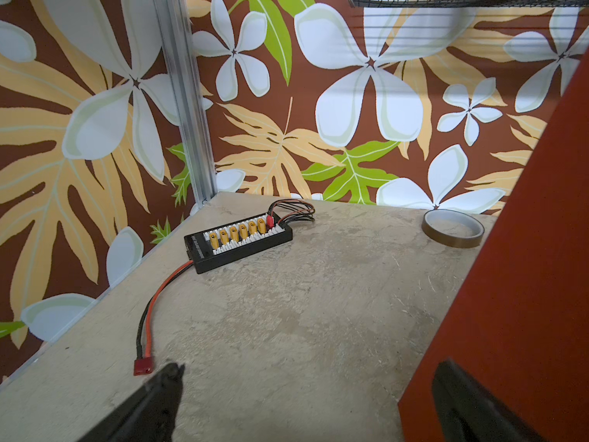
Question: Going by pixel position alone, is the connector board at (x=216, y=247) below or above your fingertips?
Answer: above

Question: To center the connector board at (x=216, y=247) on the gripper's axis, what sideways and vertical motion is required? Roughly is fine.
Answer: left: 13 cm, down: 9 cm

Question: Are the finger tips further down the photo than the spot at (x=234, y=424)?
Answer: no

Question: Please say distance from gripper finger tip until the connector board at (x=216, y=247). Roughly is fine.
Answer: about 29 cm

